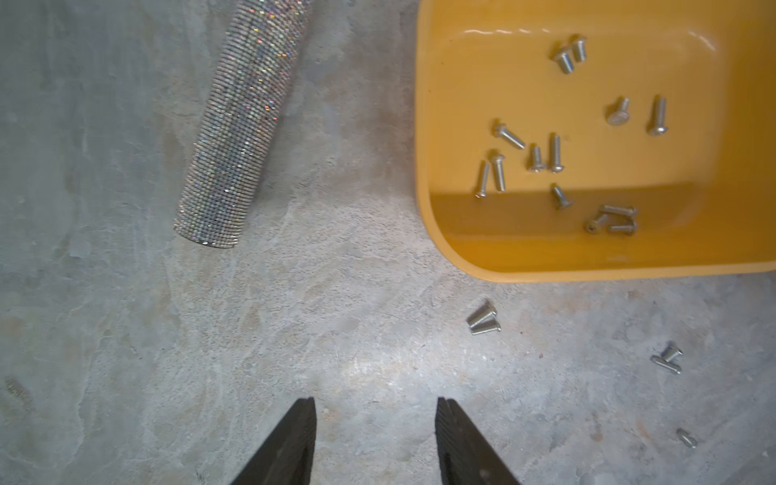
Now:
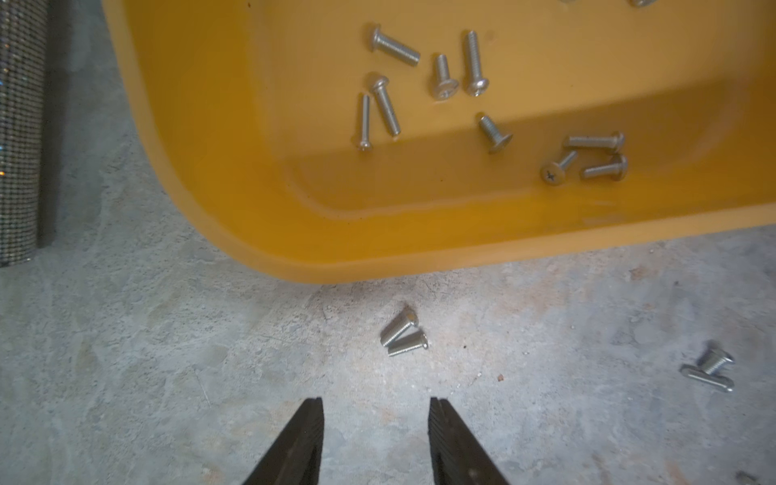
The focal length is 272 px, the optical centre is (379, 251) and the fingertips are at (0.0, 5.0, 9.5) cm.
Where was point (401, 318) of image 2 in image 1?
[483, 309]
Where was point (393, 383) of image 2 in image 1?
[470, 354]
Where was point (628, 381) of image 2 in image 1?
[619, 363]
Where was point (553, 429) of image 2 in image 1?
[569, 393]
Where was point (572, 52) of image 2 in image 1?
[612, 155]
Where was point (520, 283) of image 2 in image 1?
[561, 293]
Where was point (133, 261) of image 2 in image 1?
[303, 252]
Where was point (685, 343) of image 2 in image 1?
[655, 341]
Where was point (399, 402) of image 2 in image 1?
[472, 368]
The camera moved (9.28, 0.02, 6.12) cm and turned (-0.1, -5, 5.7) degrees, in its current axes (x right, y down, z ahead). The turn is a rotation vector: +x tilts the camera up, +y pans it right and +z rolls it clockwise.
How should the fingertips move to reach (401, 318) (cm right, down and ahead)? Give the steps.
Match in image 1: (483, 309)
Lens distortion: small
With the camera's turn undone = (483, 309) rotated by (0.1, 5, -5.7) degrees = (517, 299)
Shift in x = 517 - 401 = 116 px
Pixels from centre = 517 - 379 = 138 px
Depth = (focal length * move right - pixels from centre * move ahead) / shift = (272 * 9.28 - 138 * 6.12) / 116 = (2524.16 - 844.56) / 116 = 1679.6 / 116 = 14.5 cm
Right of the camera ~ 1.2 cm
Down from the camera ~ 3.3 cm
From the fingertips = (right, down, depth) - fingertips = (1.2, 3.3, 14.5) - (0.0, 5.0, 9.5) = (1.2, -1.7, 5.0) cm
Between the fingers? no
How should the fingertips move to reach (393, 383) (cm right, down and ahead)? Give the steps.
Match in image 1: (470, 354)
Lens distortion: small
With the camera's turn undone = (470, 354) rotated by (0.1, 5, -5.7) degrees = (507, 346)
Shift in x = 507 - 393 = 114 px
Pixels from centre = 507 - 379 = 128 px
Depth = (focal length * move right - pixels from centre * move ahead) / shift = (272 * 9.28 - 128 * 6.12) / 114 = (2524.16 - 783.36) / 114 = 1740.8 / 114 = 15.3 cm
Right of the camera ~ 0.8 cm
Down from the camera ~ 7.0 cm
From the fingertips = (right, down, depth) - fingertips = (0.8, 7.0, 15.3) - (0.0, 5.0, 9.5) = (0.8, 2.0, 5.8) cm
Between the fingers? no
